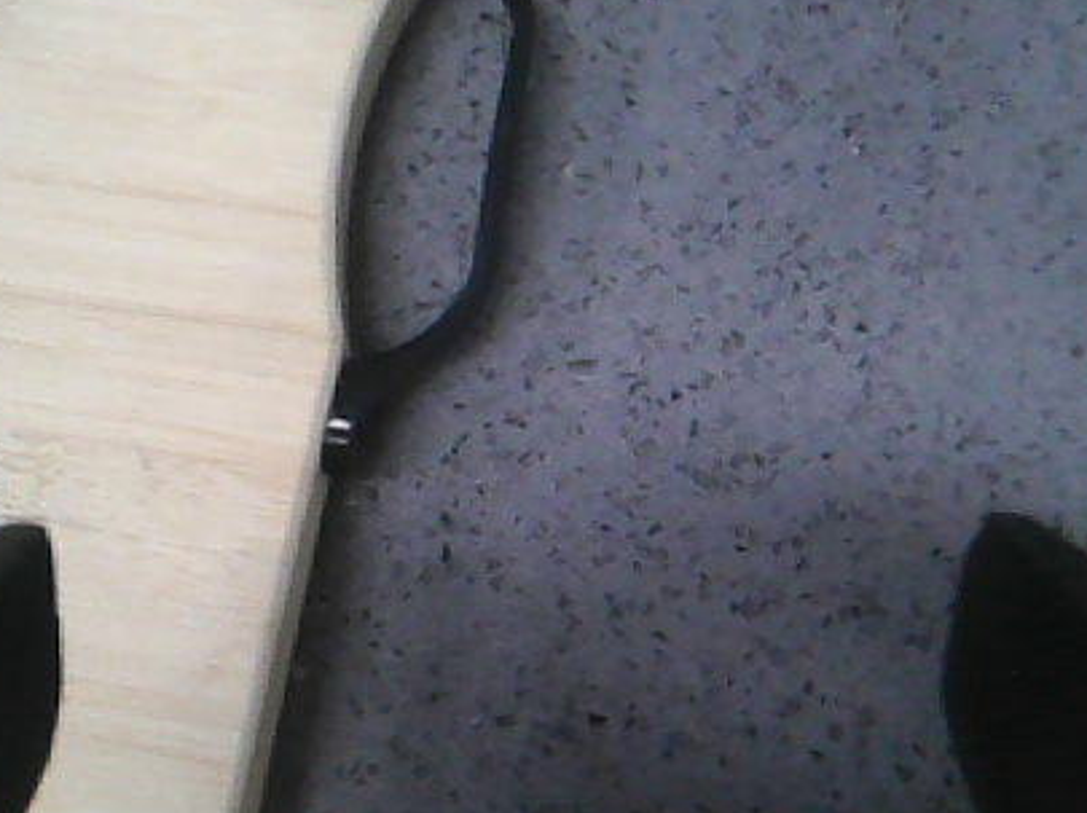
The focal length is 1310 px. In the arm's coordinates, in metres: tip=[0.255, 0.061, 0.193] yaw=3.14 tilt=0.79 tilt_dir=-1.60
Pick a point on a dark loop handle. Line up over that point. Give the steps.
Dark loop handle: at (371, 376)
Where the gripper would land: (526, 706)
Error right in the image ≈ -0.022 m
Error up in the image ≈ 0.045 m
Image right, in the arm's axes = (cos(yaw), sin(yaw)) = (cos(3.14), sin(3.14)) = (-1.000, 0.002)
Image up, in the arm's axes = (-sin(yaw), cos(yaw)) = (-0.002, -1.000)
Move = error right × image right + error up × image up = -0.022 × (-1.000, 0.002) + 0.045 × (-0.002, -1.000) = (0.022, -0.045) m
New position = tip + move = (0.255, 0.061) + (0.022, -0.045) = (0.277, 0.016) m
Distance to move = √(0.022² + (-0.045)²) = 0.050 m
Lined up already (within 0.02 m)? 0.050 ≥ 0.02, so no
